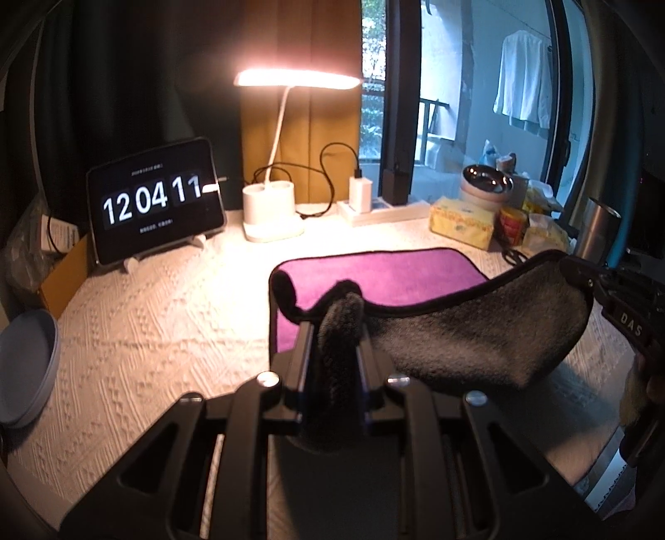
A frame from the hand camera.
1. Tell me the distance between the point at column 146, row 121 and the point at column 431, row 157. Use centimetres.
230.0
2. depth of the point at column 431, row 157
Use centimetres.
207.1
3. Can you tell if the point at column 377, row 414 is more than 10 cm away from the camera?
No.
